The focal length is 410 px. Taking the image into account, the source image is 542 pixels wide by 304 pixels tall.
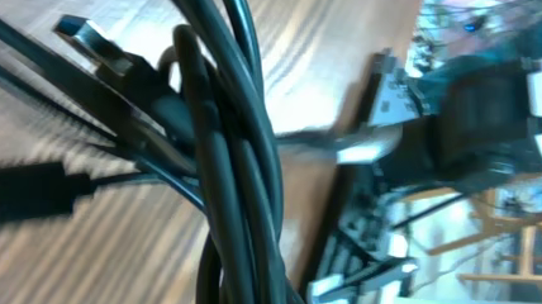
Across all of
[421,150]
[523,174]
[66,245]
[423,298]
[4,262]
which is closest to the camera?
[4,262]

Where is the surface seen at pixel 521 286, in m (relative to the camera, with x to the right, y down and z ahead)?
(1.303, 0.705, 2.163)

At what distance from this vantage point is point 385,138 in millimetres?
381

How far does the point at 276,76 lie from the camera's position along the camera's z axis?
37.2 centimetres

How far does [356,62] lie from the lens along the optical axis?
1.521 ft

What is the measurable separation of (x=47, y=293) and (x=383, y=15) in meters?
0.48

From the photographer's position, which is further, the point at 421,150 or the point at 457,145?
the point at 421,150

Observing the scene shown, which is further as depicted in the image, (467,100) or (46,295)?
(467,100)

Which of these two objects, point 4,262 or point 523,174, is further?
point 523,174

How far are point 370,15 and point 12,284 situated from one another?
1.504 feet

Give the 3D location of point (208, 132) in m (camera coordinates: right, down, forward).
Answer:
(-0.011, -0.004, 0.074)

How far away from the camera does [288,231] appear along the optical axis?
13.42 inches

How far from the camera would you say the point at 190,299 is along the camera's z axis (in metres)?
0.27

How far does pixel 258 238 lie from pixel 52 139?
0.20 m

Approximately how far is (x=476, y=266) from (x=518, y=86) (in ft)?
7.67

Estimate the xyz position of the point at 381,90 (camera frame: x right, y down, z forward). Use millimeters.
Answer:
(116, -64, 438)

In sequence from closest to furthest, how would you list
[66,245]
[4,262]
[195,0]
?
1. [195,0]
2. [4,262]
3. [66,245]

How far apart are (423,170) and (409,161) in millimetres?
14

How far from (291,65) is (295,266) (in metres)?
0.18

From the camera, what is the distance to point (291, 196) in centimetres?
35.3

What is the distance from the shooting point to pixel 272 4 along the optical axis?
389 millimetres

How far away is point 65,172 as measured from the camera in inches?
9.18

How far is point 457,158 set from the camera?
32.5cm
